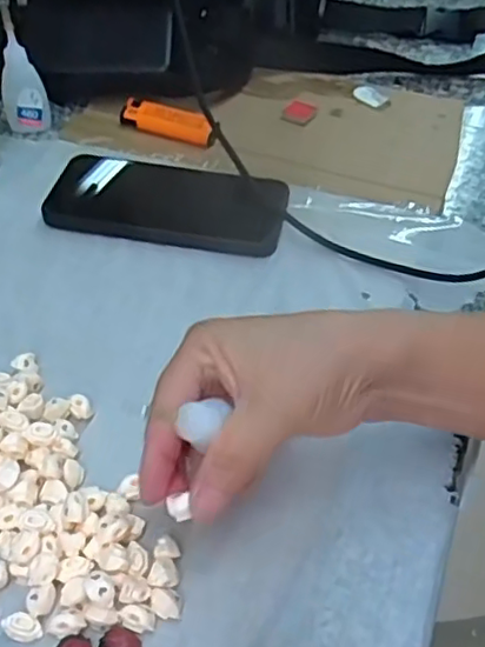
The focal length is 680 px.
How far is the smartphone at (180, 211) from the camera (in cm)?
47.8
